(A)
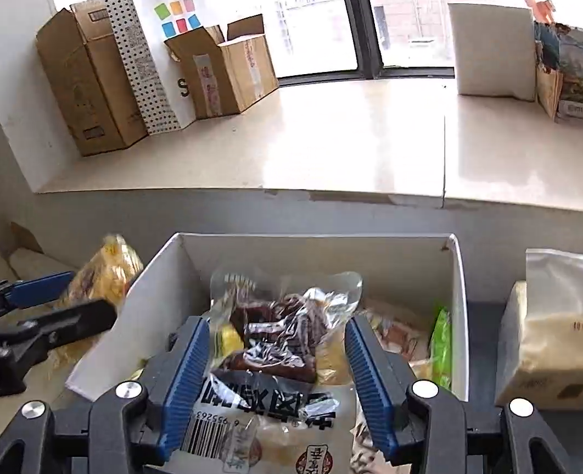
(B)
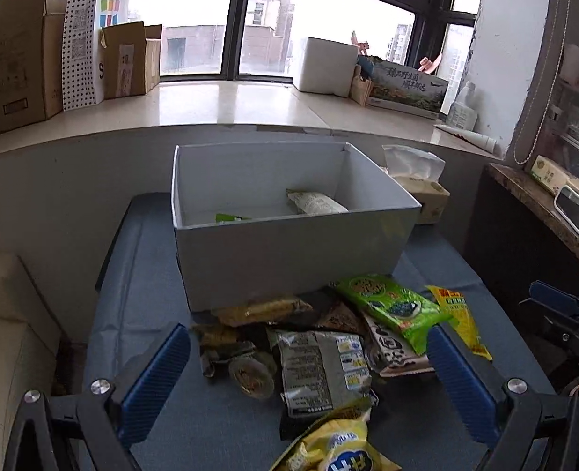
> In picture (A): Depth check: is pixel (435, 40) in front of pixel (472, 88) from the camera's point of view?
nope
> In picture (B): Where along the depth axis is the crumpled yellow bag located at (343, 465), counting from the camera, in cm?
15 centimetres from the camera.
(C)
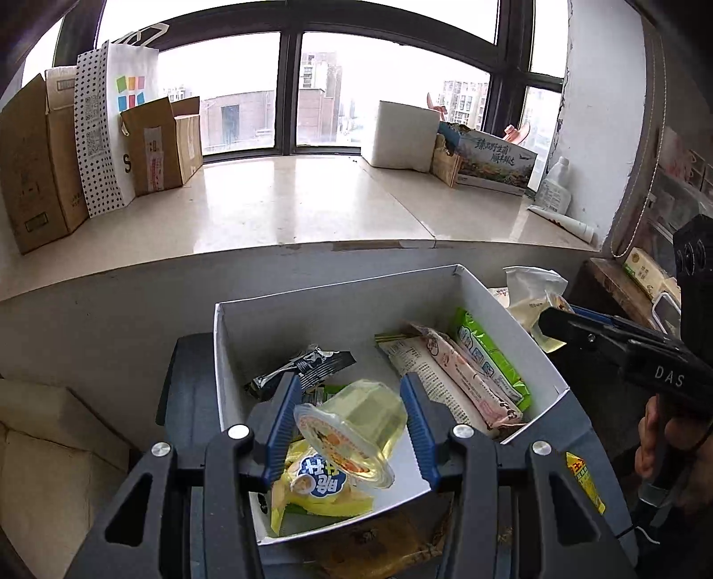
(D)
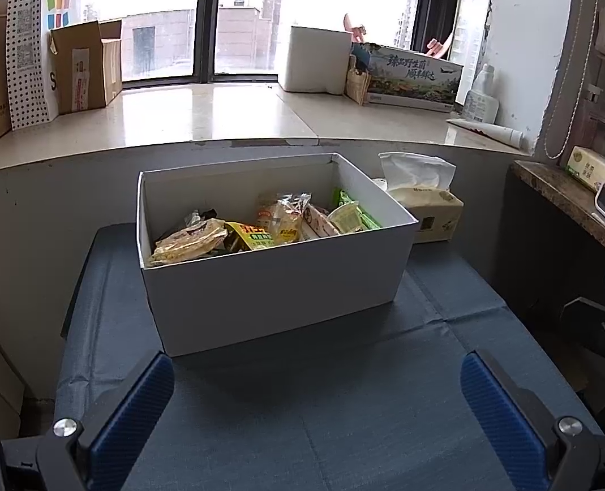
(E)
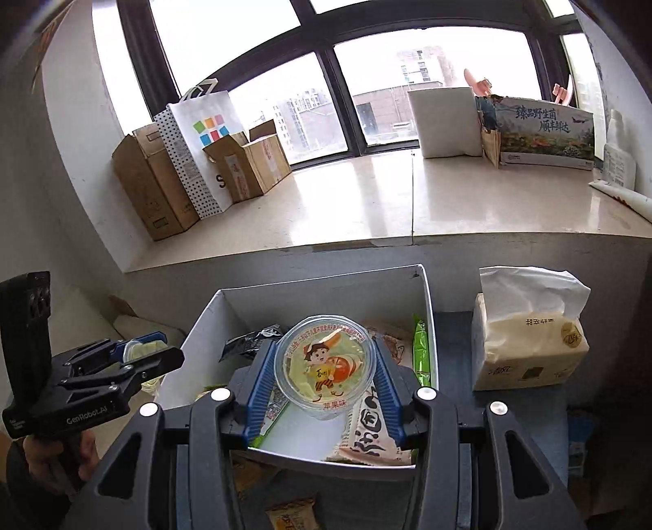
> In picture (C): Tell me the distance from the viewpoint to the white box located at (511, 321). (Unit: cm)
26 centimetres, roughly.
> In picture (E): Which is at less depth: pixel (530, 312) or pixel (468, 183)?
Closer: pixel (530, 312)
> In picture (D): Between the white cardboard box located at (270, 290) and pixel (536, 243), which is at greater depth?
Probably pixel (536, 243).
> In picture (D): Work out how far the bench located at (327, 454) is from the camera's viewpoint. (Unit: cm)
Maybe 27 centimetres.
